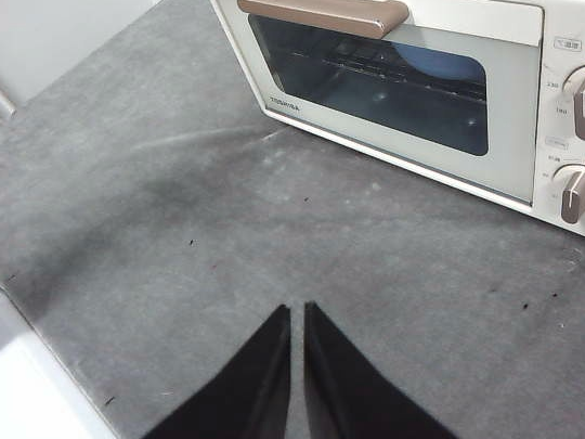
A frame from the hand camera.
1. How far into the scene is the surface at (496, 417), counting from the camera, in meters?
Around 0.313m.
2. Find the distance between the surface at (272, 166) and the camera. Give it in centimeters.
Around 51.8cm.
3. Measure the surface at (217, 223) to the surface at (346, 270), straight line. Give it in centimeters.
Around 15.0cm.
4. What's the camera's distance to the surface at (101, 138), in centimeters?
Around 65.6cm.
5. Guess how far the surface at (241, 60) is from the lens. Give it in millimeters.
Around 491mm.
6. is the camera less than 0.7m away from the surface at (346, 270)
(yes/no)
Yes.
